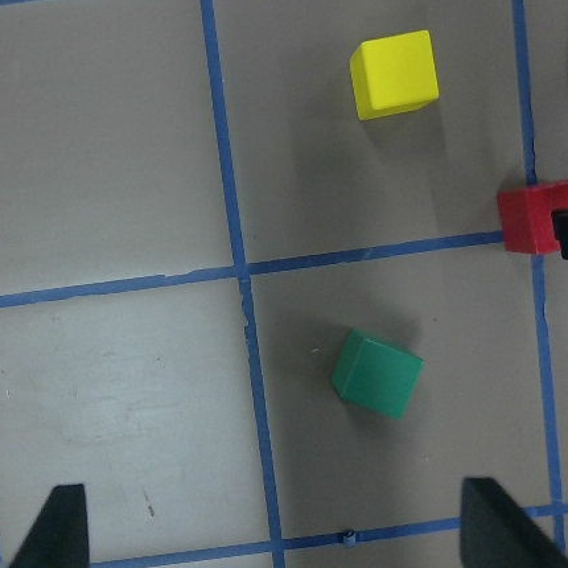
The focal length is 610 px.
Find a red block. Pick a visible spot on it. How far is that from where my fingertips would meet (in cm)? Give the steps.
Where the fingertips would meet: pixel (268, 494), depth ≈ 16.0 cm
Red block: pixel (535, 213), depth ≈ 44.7 cm
Forward = object depth − fingertip depth = 44.7 − 16.0 = 28.7 cm
Right of the fingertips ≈ 21.7 cm
Down from the fingertips ≈ -10.2 cm
Straight-line distance = √(forward² + right² + down²) = √(28.7² + 21.7² + (-10.2)²) = 37.4 cm
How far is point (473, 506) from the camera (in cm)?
13.7
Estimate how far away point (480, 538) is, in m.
0.134
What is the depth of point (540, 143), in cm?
49.2
